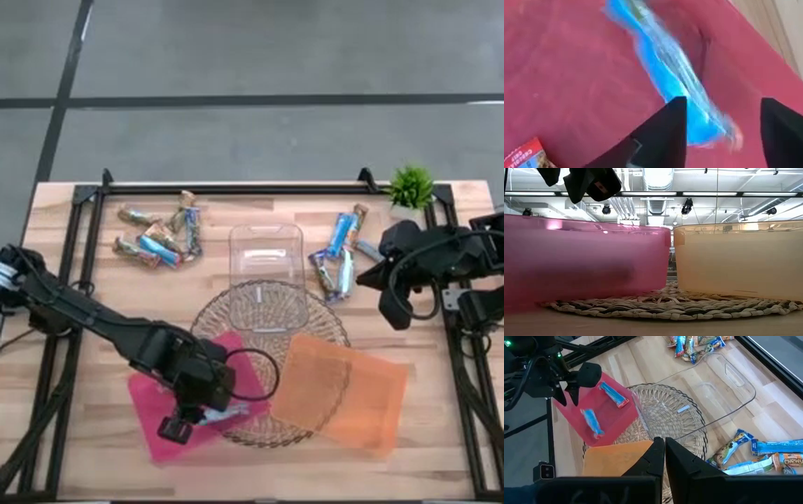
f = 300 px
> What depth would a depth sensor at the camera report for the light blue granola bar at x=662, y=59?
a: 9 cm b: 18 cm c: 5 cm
b: 18 cm
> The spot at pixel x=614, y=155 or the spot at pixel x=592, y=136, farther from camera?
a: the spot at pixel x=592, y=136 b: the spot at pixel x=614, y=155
a: the spot at pixel x=592, y=136
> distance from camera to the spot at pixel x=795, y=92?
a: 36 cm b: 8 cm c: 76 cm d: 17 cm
d: 17 cm
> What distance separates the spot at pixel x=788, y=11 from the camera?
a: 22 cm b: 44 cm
a: 22 cm
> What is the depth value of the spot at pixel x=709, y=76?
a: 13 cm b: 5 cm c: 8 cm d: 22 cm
d: 22 cm
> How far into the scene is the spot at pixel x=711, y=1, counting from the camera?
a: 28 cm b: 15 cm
b: 15 cm
